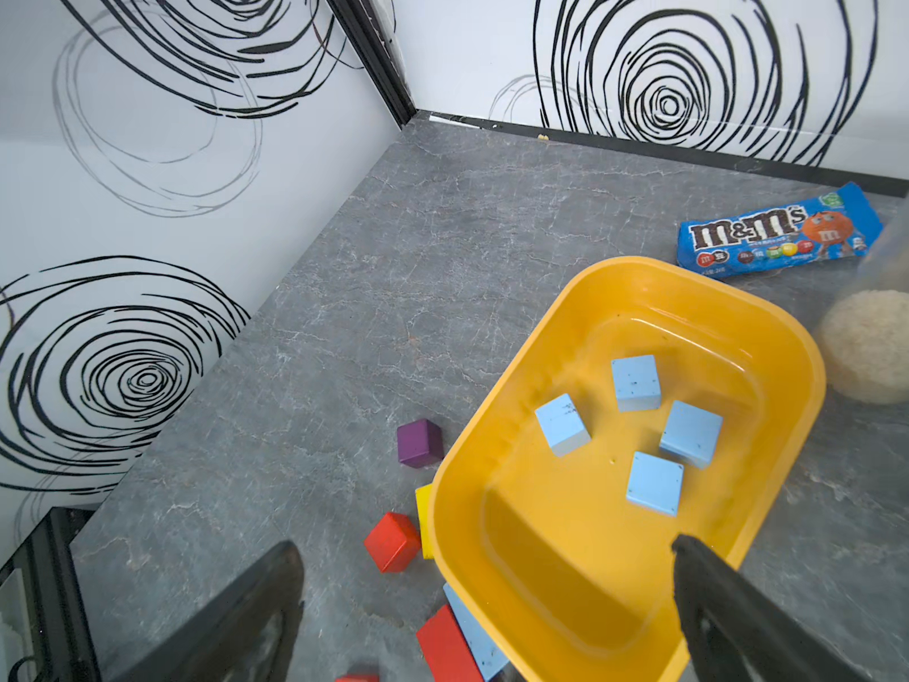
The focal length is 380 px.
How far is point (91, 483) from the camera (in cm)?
51.9
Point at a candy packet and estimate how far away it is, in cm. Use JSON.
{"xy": [825, 228], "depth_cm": 29.2}
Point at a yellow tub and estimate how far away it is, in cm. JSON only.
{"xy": [552, 557], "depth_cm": 27.2}
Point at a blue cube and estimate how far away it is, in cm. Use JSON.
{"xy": [632, 370], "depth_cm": 27.8}
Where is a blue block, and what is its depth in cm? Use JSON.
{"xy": [654, 484], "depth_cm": 24.3}
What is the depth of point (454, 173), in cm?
50.8
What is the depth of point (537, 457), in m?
0.31
